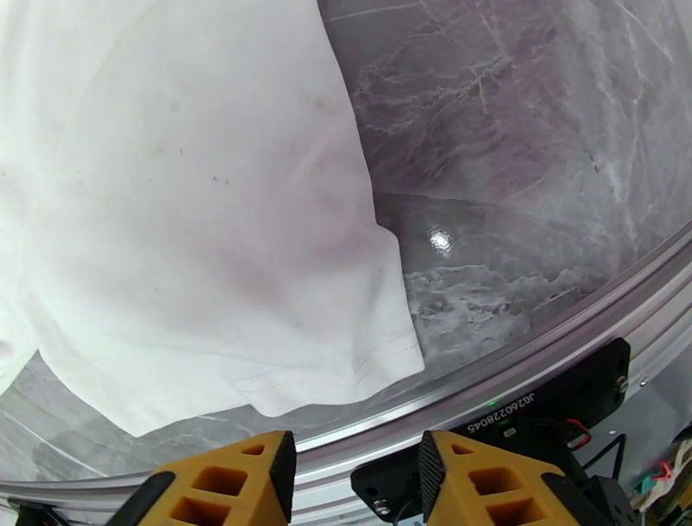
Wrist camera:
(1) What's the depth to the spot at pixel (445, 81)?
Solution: The spot at pixel (445, 81) appears at a camera distance of 124 millimeters.
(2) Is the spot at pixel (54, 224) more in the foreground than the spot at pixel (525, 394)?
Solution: Yes.
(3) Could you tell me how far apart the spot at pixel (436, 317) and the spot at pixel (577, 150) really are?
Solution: A string stretched from the spot at pixel (436, 317) to the spot at pixel (577, 150) would measure 103 millimeters.
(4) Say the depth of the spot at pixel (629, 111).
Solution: The range from the camera to the spot at pixel (629, 111) is 132 millimeters.
